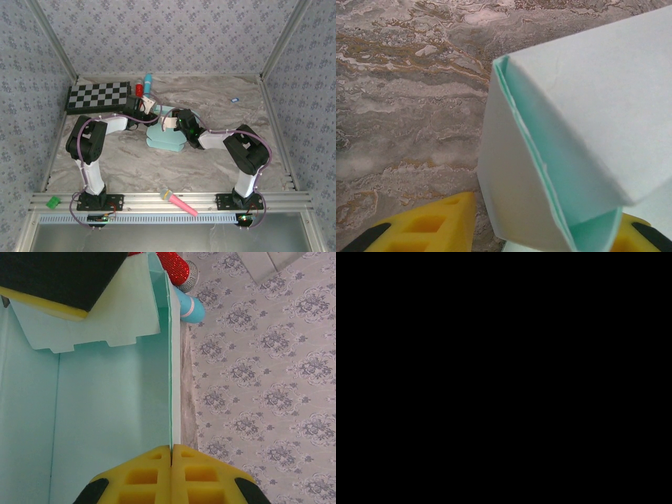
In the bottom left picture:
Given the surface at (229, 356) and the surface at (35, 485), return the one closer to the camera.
The surface at (229, 356) and the surface at (35, 485) differ in depth, and the closer of them is the surface at (35, 485).
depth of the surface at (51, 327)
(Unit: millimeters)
Measured from the camera, the surface at (51, 327) is 117 mm away.
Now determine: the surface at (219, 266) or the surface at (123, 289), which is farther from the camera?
Between the surface at (219, 266) and the surface at (123, 289), the greater distance from the camera belongs to the surface at (219, 266).
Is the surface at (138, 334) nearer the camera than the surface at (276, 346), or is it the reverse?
Of the surface at (138, 334) and the surface at (276, 346), the lower depth value goes to the surface at (138, 334).
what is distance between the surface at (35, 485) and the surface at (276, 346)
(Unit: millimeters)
The 3D distance between the surface at (35, 485) and the surface at (276, 346) comes to 425 mm.
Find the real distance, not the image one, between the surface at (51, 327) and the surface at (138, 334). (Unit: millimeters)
Going straight from the surface at (51, 327) to the surface at (138, 334) covers 51 mm.
